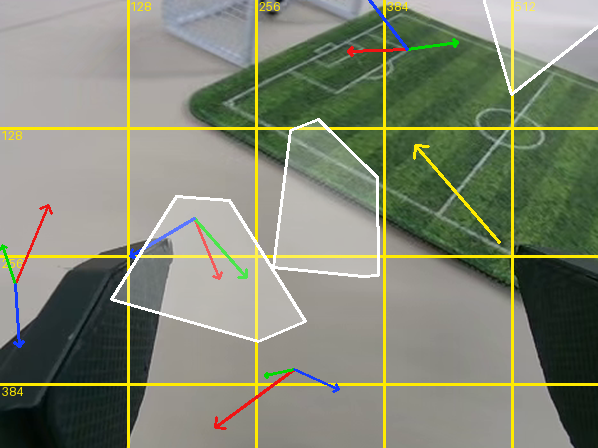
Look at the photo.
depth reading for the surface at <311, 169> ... 0.202 m.
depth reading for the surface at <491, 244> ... 0.180 m.
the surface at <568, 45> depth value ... 0.330 m.
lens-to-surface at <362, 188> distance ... 0.195 m.
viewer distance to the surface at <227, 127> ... 0.219 m.
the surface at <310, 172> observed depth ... 0.201 m.
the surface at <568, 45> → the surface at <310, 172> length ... 0.238 m.
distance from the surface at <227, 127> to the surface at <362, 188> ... 0.067 m.
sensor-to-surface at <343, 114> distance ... 0.234 m.
